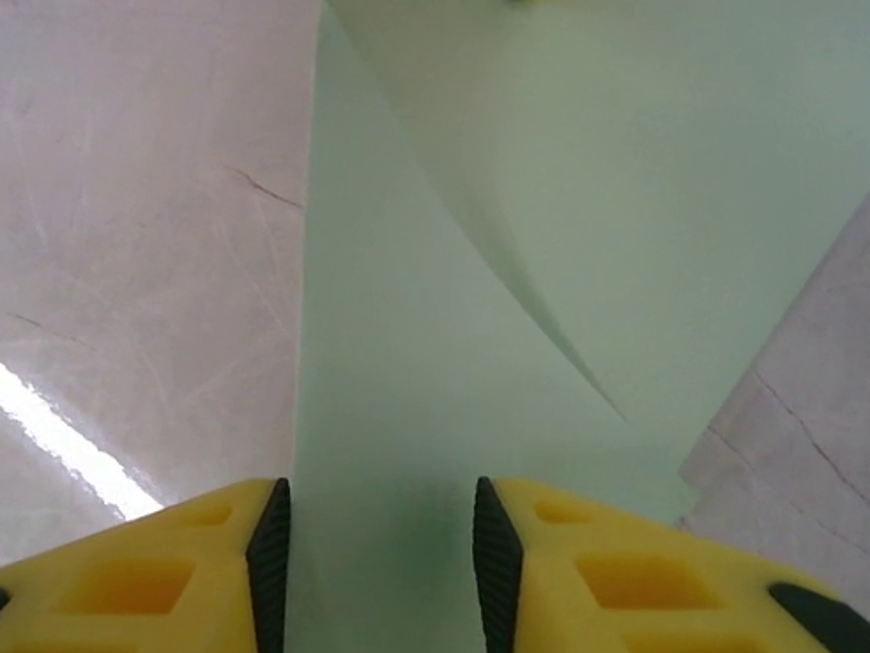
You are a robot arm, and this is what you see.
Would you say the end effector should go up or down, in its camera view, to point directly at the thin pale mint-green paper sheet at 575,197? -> Up
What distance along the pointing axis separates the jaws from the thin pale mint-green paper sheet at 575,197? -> Approximately 4.6 centimetres
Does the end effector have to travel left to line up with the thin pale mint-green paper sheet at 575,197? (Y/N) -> N
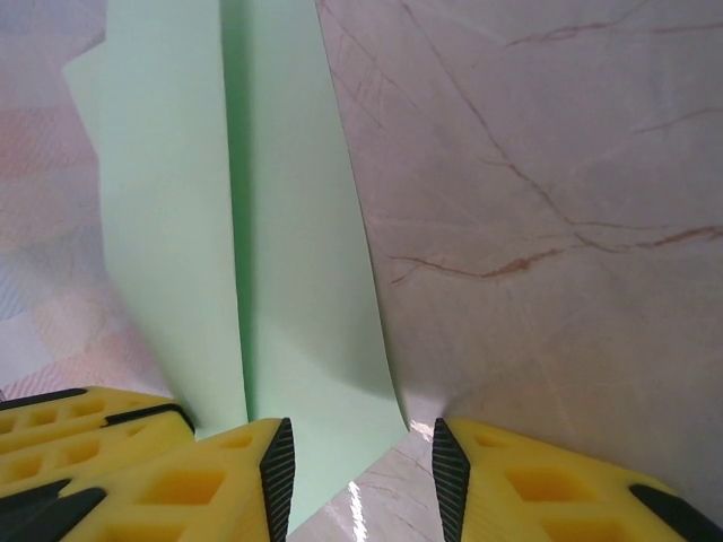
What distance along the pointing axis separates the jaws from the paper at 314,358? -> Approximately 2.1 centimetres
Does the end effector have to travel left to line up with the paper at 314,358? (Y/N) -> Y
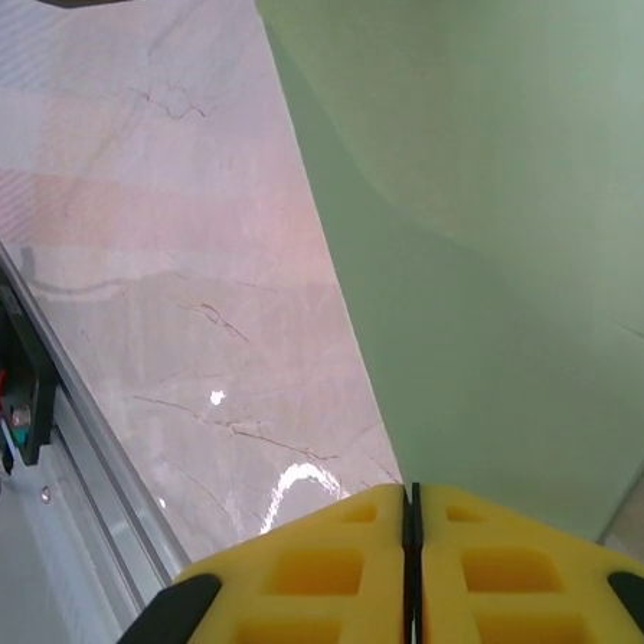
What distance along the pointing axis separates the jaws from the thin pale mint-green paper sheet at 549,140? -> Approximately 3.6 centimetres
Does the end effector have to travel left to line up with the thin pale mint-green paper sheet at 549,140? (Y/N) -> N
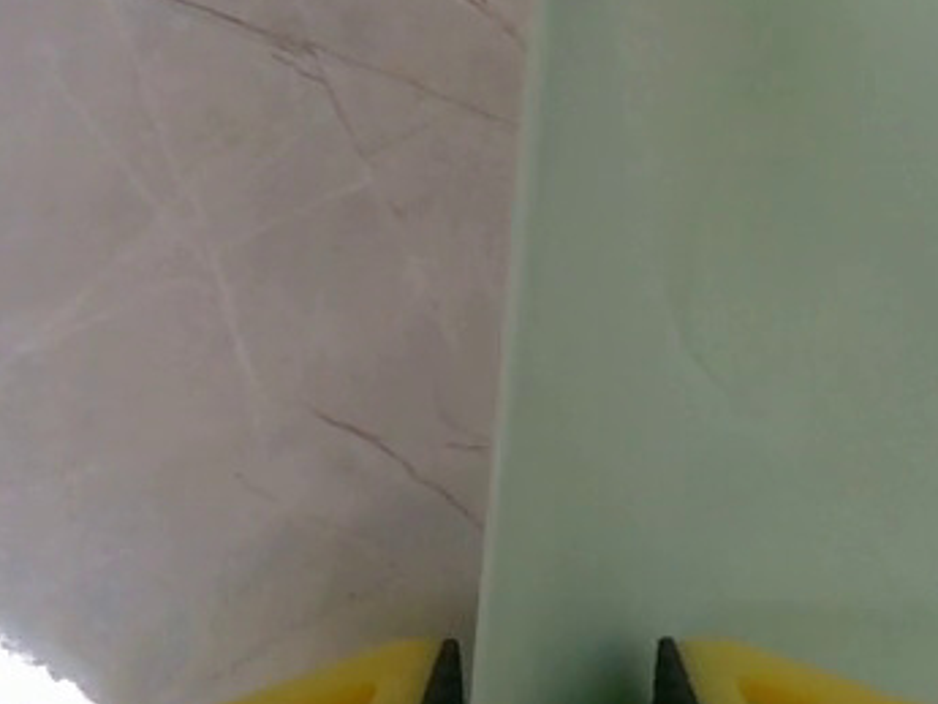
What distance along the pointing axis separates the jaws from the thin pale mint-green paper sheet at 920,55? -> Approximately 3.9 centimetres
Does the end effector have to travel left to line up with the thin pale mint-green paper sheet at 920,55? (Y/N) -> N
